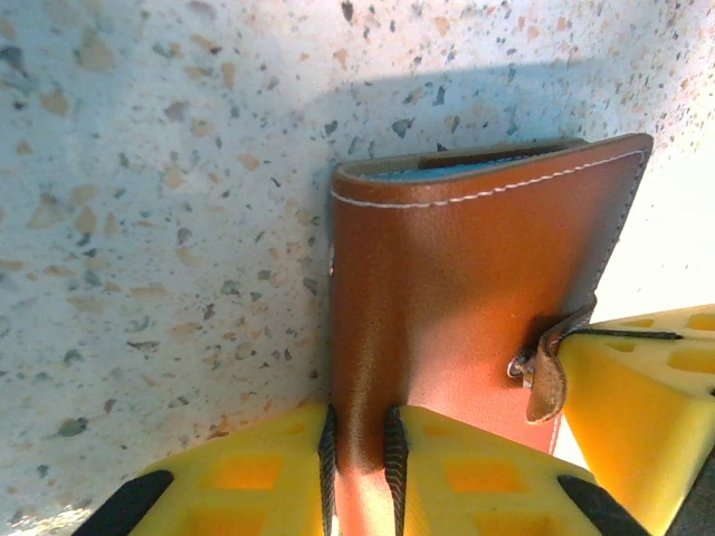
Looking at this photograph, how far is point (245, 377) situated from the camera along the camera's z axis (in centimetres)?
7.9

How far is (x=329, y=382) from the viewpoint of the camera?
0.093 m

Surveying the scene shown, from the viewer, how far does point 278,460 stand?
67mm

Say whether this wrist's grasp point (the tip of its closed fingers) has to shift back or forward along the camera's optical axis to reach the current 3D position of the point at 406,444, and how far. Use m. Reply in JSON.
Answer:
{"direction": "back", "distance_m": 0.023}

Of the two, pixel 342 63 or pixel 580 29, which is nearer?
pixel 342 63

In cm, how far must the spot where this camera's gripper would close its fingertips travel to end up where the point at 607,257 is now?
7.1

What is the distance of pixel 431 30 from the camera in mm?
73

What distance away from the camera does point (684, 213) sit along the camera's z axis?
0.181 meters

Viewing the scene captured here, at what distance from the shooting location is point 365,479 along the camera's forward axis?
0.297 ft

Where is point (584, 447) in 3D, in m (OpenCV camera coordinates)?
(0.050, 0.039, 0.094)

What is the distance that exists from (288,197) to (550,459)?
0.187ft

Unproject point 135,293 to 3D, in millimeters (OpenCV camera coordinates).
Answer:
(-32, 4, 62)

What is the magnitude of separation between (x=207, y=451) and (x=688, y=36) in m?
0.163

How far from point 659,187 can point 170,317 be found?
0.167 meters

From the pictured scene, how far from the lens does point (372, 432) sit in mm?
84

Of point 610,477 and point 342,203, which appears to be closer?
point 342,203

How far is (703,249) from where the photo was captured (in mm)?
220

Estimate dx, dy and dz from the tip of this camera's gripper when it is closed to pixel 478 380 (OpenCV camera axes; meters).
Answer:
(0.026, -0.009, 0.004)

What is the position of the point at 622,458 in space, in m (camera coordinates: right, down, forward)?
(0.051, 0.036, 0.082)

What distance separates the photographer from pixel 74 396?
0.204 ft

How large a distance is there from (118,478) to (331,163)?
0.063m

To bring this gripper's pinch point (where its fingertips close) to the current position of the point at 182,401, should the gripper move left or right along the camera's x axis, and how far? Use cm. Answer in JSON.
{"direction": "left", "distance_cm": 3.1}

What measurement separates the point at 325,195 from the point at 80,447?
55 millimetres

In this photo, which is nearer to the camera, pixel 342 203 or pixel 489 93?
pixel 342 203

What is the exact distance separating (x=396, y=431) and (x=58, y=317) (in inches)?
2.26
